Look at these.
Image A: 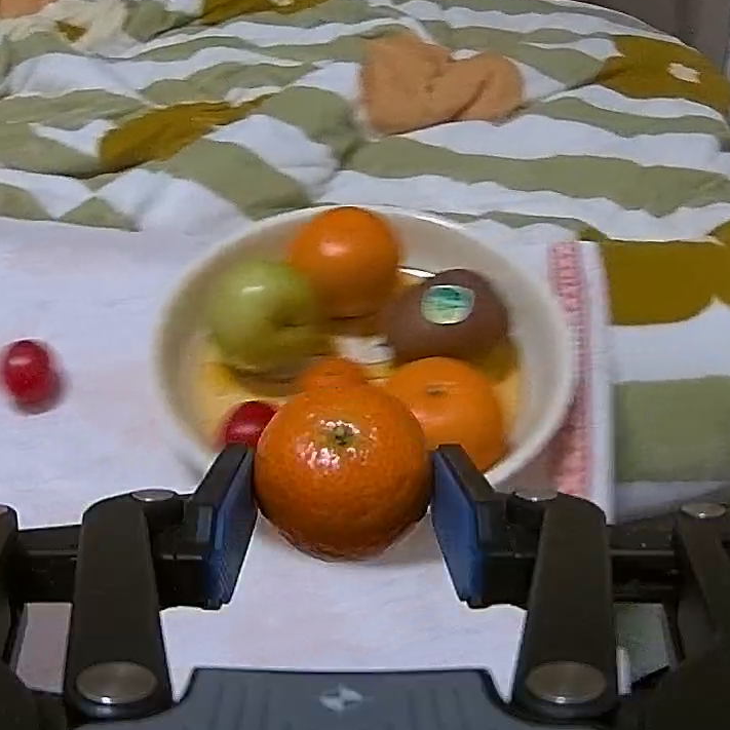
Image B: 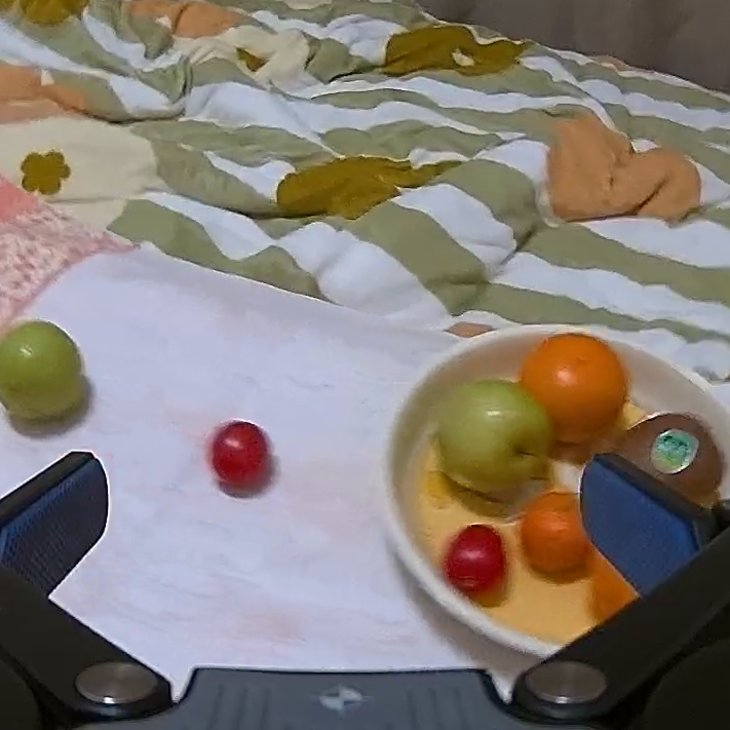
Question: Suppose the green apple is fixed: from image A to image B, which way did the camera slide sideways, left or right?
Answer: Left.

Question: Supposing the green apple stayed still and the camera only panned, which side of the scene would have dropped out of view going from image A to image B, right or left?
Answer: Right.

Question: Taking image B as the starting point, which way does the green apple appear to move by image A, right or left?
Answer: Left.

